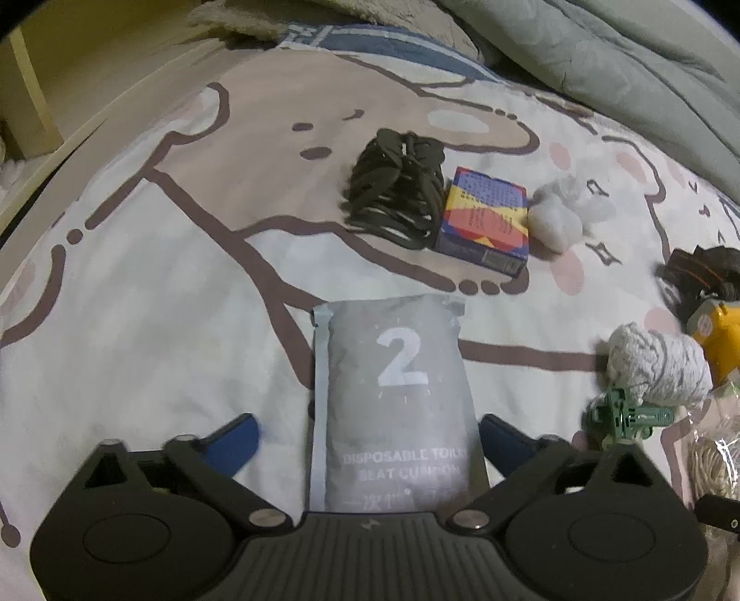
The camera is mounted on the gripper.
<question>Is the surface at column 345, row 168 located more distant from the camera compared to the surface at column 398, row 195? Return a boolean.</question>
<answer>True</answer>
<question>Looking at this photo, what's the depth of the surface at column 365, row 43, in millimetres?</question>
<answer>Maybe 345 mm.</answer>
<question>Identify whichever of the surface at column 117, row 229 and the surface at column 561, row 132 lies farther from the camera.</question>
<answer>I'd go with the surface at column 561, row 132.</answer>
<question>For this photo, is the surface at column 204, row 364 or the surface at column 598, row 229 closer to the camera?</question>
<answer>Going with the surface at column 204, row 364.</answer>
